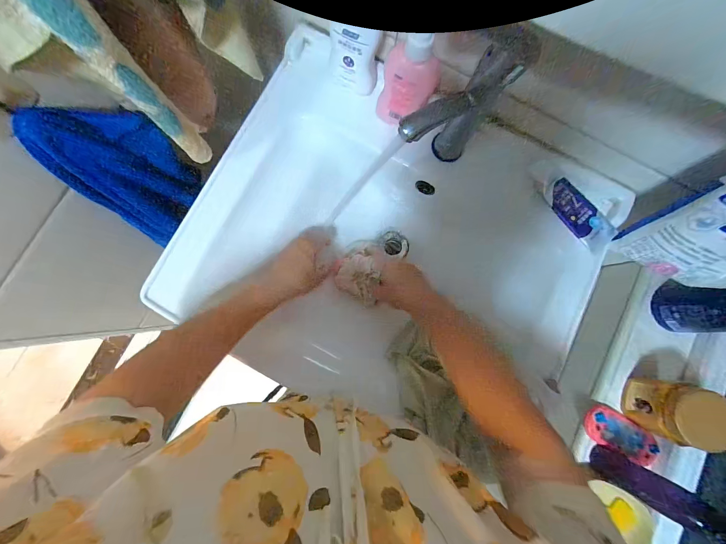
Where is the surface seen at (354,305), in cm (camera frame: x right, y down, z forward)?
(-1.6, 5.9, 54.8)

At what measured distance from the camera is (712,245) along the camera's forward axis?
382 millimetres

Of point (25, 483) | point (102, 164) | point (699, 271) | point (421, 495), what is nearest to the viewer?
point (25, 483)

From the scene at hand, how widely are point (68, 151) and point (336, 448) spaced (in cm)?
43.0

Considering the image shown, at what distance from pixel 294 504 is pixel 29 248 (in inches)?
17.18

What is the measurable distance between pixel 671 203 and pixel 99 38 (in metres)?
0.64

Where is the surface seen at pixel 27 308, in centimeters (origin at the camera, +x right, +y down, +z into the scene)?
(-45.1, 4.9, 41.3)

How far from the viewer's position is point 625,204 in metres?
0.48

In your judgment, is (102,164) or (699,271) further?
(699,271)

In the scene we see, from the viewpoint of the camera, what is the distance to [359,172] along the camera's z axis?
21.05 inches

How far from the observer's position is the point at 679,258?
415 millimetres

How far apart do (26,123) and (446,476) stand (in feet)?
1.71

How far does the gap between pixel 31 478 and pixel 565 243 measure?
60.9 cm

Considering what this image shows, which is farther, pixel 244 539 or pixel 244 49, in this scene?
pixel 244 49

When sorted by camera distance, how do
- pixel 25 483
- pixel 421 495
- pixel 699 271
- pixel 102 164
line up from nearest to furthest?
pixel 25 483
pixel 421 495
pixel 102 164
pixel 699 271

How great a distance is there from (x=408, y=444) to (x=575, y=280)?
36.3 centimetres

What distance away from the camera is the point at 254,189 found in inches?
18.34

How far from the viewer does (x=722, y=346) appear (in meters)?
0.59

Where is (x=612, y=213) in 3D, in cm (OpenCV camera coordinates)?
(39.5, -9.2, 48.7)

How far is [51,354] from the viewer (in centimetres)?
125.9

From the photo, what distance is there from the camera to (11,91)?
287mm

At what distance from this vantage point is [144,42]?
1.011ft

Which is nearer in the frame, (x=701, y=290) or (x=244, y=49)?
(x=244, y=49)
